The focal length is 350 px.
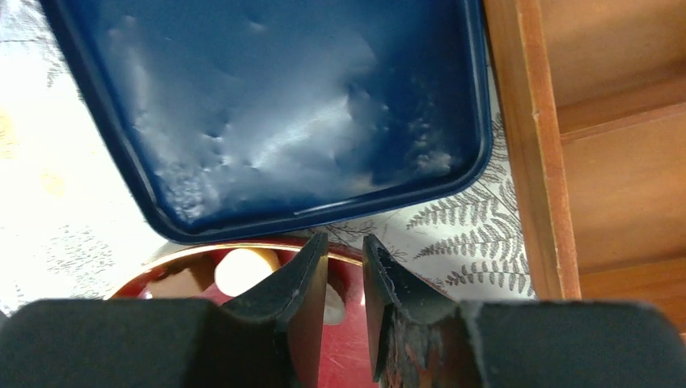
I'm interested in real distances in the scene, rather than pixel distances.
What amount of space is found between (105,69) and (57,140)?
0.185ft

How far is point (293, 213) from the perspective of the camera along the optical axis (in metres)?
0.19

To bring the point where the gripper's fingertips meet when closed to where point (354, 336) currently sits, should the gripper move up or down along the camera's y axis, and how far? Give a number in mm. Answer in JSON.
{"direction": "down", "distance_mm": 64}

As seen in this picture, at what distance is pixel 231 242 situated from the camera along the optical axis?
0.590 ft

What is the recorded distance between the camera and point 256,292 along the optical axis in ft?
0.27

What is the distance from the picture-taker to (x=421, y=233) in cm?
18.1

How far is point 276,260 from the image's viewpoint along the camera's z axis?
0.605ft

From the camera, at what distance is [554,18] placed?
0.451 feet

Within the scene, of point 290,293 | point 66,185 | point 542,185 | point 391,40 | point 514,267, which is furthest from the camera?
point 66,185

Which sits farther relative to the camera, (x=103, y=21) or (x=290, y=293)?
(x=103, y=21)

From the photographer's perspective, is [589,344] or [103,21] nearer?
[589,344]

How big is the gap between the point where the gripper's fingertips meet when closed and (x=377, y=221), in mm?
38

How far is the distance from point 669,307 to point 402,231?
11.5 centimetres

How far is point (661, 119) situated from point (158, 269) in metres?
0.25

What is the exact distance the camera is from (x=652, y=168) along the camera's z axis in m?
0.15

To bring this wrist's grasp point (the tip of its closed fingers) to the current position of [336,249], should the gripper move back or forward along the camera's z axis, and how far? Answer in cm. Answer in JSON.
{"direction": "forward", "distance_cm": 2.7}

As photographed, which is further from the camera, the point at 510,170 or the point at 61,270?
the point at 61,270

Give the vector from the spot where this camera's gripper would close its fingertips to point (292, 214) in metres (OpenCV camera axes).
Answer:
(-0.028, -0.009, 0.040)

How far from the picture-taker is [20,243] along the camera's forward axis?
0.23 metres

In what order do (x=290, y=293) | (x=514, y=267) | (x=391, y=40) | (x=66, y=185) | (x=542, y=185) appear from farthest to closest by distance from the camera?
(x=66, y=185) > (x=514, y=267) > (x=391, y=40) > (x=542, y=185) > (x=290, y=293)

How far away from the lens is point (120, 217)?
21.0 centimetres

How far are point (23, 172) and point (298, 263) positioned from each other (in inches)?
8.42

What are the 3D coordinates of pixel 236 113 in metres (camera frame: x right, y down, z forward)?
(-0.055, -0.042, 0.175)

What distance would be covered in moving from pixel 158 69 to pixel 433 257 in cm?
17.0

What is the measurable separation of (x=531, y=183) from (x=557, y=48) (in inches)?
2.25

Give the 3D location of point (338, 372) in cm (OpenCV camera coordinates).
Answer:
(-0.5, 10.9, 21.8)

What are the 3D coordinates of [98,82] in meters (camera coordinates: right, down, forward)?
(-0.129, -0.060, 0.179)
